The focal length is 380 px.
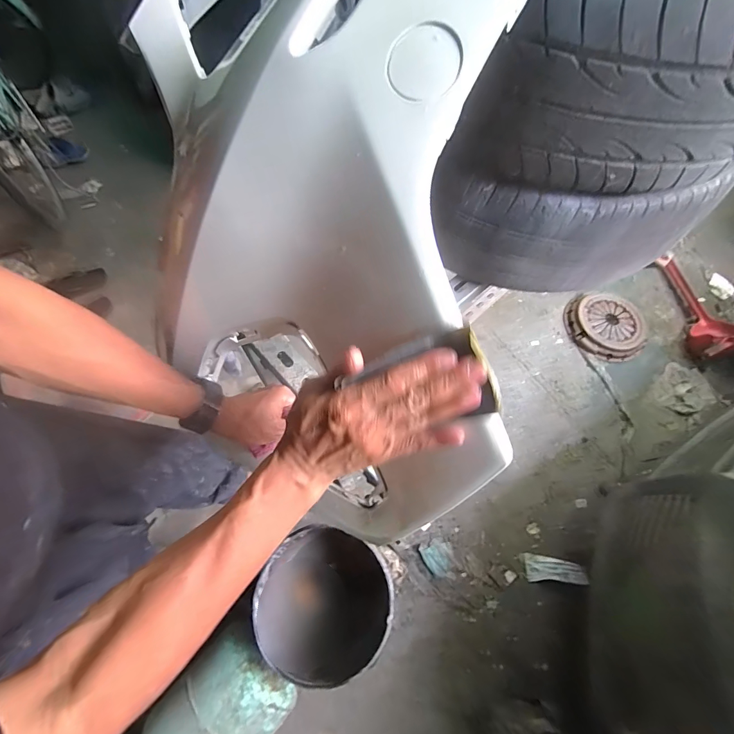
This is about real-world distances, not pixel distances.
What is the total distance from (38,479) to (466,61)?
0.48 metres

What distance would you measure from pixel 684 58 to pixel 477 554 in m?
1.16

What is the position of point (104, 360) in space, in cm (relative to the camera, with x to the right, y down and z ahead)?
(-24.7, -0.6, 35.7)

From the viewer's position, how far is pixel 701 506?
73.2 cm

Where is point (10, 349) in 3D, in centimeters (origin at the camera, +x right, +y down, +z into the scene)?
(-28.8, -1.4, 30.7)

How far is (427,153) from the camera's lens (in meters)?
0.27

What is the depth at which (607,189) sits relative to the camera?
40.6 cm

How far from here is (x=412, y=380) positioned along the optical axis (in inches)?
11.01

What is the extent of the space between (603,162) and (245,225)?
0.35m

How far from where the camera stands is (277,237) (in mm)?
336

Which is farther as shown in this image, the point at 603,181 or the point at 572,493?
the point at 572,493

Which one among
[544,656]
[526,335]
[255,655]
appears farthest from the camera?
[526,335]

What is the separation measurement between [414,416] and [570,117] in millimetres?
303

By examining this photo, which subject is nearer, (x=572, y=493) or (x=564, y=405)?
(x=572, y=493)

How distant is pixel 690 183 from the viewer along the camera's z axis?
406mm

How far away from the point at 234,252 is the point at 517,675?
1245 mm

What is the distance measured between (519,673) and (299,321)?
116.4cm

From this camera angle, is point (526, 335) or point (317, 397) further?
point (526, 335)

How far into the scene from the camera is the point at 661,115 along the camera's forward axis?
1.061 feet

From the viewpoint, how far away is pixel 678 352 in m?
1.41

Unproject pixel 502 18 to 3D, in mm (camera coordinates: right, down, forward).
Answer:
(92, -238, 260)

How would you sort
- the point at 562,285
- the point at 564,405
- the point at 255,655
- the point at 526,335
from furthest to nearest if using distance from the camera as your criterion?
the point at 526,335
the point at 564,405
the point at 255,655
the point at 562,285

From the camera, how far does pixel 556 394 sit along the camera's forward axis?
132.7cm
